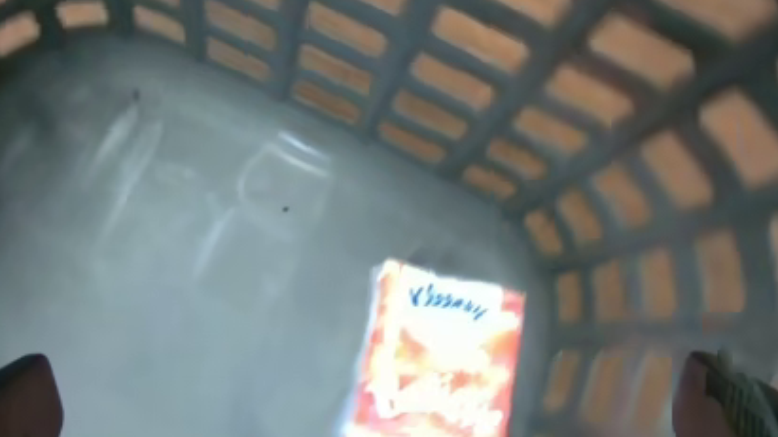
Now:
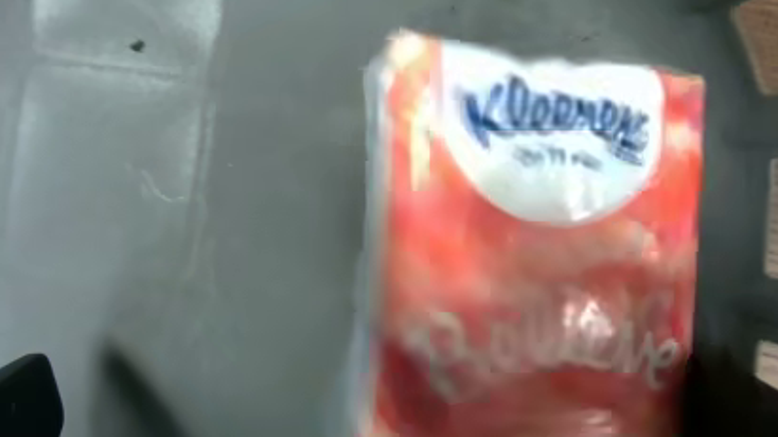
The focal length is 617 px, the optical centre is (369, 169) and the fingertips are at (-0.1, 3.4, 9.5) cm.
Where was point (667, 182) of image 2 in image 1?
[499, 338]
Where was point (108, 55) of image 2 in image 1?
[270, 210]
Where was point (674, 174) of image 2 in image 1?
[503, 335]
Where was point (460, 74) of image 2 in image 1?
[408, 280]
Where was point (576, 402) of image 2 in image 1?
[440, 429]
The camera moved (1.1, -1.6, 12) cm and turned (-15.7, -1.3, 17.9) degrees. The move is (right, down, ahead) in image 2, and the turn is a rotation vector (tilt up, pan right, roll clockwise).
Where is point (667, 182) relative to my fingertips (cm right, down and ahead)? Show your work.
Same point in image 1: (499, 338)
Lens distortion: small
With the camera's turn undone = (499, 338) rotated by (15.7, 1.3, -17.9) degrees = (529, 119)
Parallax in x = 529 - 667 = -138 px
Pixels from centre = 529 - 369 = 160 px
Depth = (focal length * move right - pixels from centre * move ahead) / parallax = (617 * 1.1 - 160 * 12) / (-138) = (678.7 - 1920) / (-138) = -1241.3 / (-138) = 9.0 cm
Right of the camera = (x - centre x) * depth / focal length = (667 - 369) * 9.0 / 617 = 4.3 cm
Down from the camera = (y - centre y) * depth / focal length = (182 - 169) * 9.0 / 617 = 0.2 cm
Offset = (right, down, depth) - fingertips = (4.3, 0.2, 9.0) - (-0.1, 3.4, 9.5) = (4.4, -3.2, -0.5) cm
Between the fingers? no
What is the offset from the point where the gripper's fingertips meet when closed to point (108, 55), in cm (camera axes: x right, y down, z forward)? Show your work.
Same point in image 1: (270, 210)
Lens distortion: small
With the camera's turn undone = (270, 210) rotated by (15.7, 1.3, -17.9) degrees = (274, 69)
Parallax in x = 274 - 108 = 166 px
Pixels from centre = 274 - 369 = -95 px
Depth = (focal length * move right - pixels from centre * move ahead) / parallax = (617 * 1.1 - (-95) * 12) / 166 = (678.7 - (-1140)) / 166 = 1818.7 / 166 = 11.0 cm
Right of the camera = (x - centre x) * depth / focal length = (108 - 369) * 11.0 / 617 = -4.7 cm
Down from the camera = (y - centre y) * depth / focal length = (55 - 169) * 11.0 / 617 = -2.0 cm
Offset = (right, down, depth) - fingertips = (-4.7, -2.0, 11.0) - (-0.1, 3.4, 9.5) = (-4.6, -5.4, 1.5) cm
Between the fingers? no
